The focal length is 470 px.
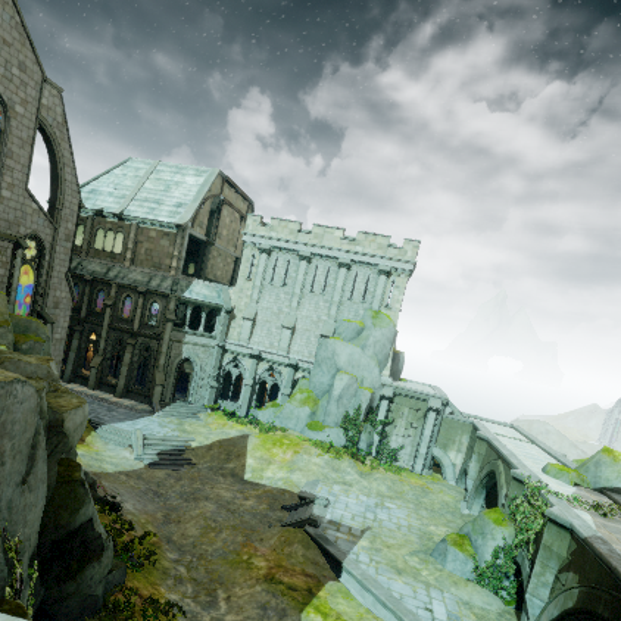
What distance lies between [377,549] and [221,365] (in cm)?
2194

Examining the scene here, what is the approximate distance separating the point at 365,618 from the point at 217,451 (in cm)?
1585

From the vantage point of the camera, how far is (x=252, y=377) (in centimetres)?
3835

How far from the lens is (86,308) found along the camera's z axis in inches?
1478

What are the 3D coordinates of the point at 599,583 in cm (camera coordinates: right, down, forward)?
(790, 759, 1325)

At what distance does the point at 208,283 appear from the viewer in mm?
39272

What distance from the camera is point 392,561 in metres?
20.3

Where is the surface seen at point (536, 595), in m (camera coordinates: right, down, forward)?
(7.68, 9.83, 16.19)

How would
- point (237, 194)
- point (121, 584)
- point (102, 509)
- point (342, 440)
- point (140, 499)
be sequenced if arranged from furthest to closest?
point (237, 194), point (342, 440), point (140, 499), point (102, 509), point (121, 584)

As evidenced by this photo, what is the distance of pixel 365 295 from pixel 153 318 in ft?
59.3

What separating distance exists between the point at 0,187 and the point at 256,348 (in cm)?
2084

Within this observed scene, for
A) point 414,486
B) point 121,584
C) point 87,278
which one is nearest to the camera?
point 121,584

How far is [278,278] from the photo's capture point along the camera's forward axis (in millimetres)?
39152

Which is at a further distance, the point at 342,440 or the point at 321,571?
the point at 342,440

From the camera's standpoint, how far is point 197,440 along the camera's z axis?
3050 cm

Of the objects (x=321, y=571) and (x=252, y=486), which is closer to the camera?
(x=321, y=571)

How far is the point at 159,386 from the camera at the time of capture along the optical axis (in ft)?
117

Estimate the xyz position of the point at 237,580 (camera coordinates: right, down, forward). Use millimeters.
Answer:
(-2948, 10939, 17724)

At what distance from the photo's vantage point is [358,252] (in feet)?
124

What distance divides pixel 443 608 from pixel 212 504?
1186 centimetres

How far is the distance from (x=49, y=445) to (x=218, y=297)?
90.7ft

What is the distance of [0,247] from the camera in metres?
25.6

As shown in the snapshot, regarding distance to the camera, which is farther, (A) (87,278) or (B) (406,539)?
(A) (87,278)
